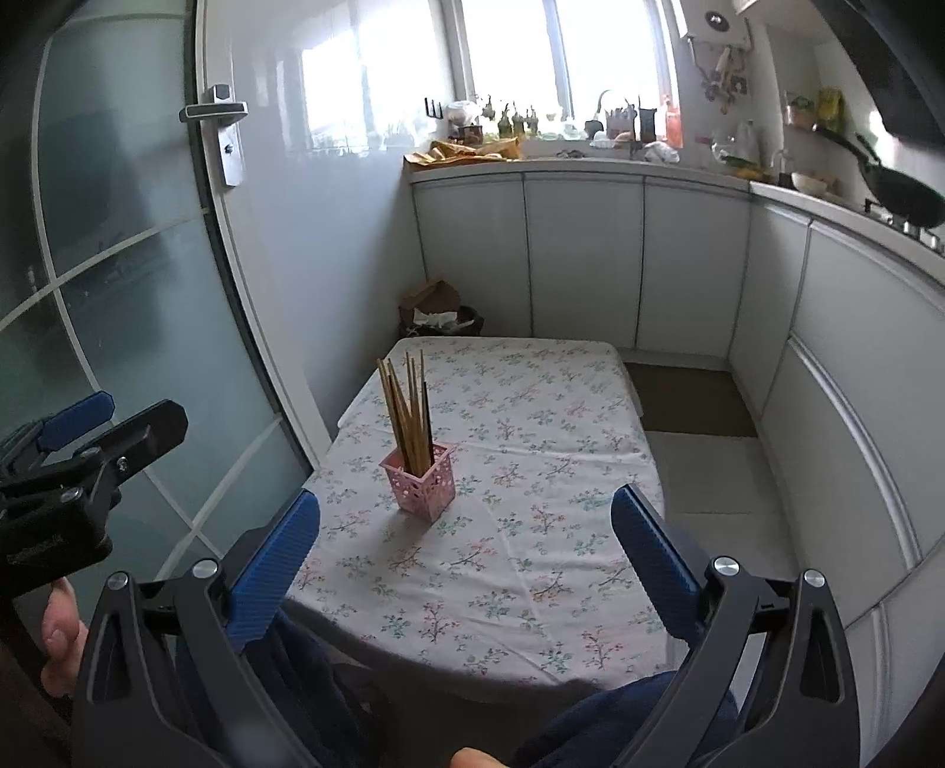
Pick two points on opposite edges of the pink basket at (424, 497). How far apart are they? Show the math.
True span: about 9.2 cm
Edge pixels: (391, 485), (453, 482)
Apparent span = sqrt((453 - 391)^2 + (485 - 482)^2) = 62 px
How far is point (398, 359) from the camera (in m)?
0.93
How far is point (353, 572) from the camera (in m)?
0.45
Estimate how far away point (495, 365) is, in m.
0.86
